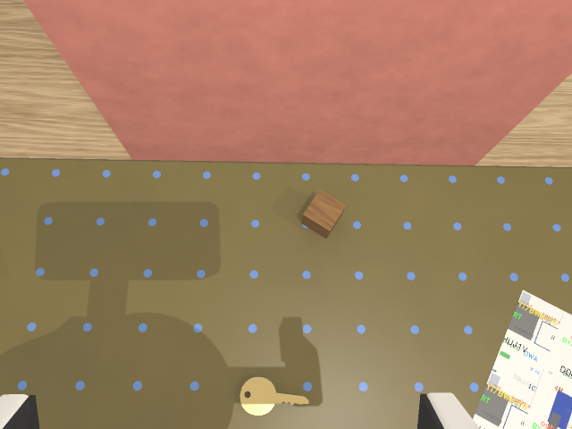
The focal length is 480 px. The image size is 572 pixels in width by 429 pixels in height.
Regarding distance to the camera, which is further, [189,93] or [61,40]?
[189,93]

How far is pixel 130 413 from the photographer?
0.960ft

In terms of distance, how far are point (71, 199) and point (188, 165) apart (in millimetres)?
83

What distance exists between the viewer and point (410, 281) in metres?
0.322

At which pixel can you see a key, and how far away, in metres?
(264, 397), 0.294 metres

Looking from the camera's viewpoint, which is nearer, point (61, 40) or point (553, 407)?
point (553, 407)

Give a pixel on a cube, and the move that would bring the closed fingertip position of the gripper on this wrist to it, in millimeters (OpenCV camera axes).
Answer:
(323, 214), offset (38, -53, 190)

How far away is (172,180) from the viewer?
33.8cm

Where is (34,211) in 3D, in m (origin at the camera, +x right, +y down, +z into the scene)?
(-0.173, -0.002, 0.328)

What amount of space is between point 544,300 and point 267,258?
0.189 meters

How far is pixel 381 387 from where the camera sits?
11.87 inches

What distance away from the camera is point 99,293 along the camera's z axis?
31.3 cm

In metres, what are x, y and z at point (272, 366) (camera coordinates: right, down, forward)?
(-0.009, 0.097, 0.303)

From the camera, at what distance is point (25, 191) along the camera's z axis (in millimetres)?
332

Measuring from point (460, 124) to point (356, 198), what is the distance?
2.570ft

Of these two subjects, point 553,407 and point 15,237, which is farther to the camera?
point 15,237

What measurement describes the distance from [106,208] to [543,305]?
30.4 cm

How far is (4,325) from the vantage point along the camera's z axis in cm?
30.6

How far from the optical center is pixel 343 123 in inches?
40.38
